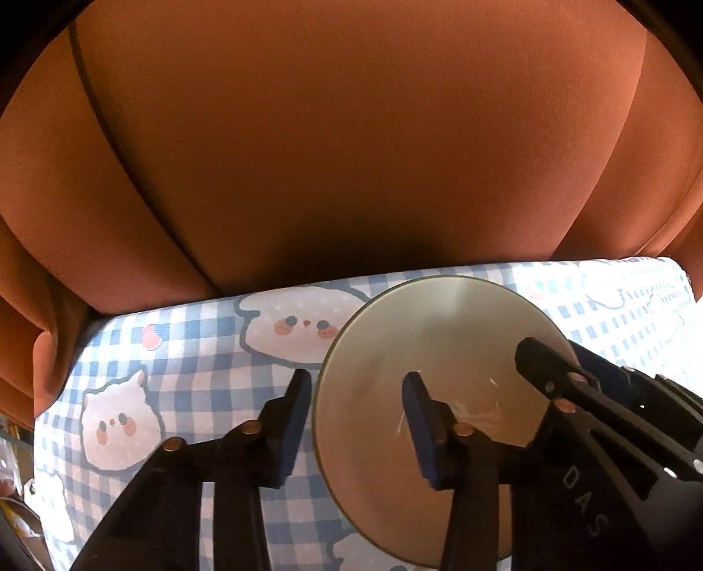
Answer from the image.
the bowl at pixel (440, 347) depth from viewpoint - 13.4 centimetres
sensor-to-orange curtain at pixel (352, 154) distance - 12.7 centimetres
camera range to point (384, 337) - 12.3 centimetres
